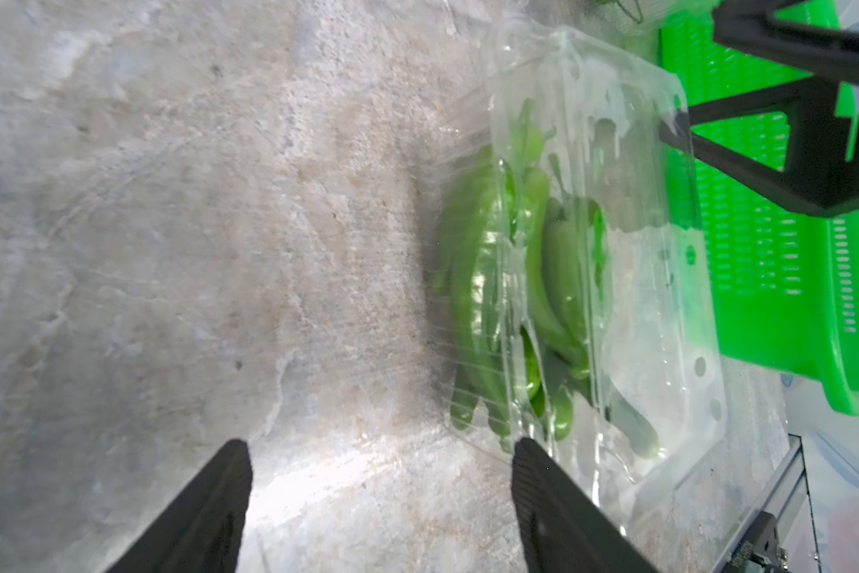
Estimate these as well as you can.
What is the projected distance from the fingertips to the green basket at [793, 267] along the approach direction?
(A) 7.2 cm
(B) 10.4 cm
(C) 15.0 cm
C
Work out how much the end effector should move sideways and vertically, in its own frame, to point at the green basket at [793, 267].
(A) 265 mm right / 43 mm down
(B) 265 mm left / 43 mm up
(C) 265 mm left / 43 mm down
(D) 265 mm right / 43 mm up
A
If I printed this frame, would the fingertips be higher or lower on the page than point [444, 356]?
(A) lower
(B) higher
A
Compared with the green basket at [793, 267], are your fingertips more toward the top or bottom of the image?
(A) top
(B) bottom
B
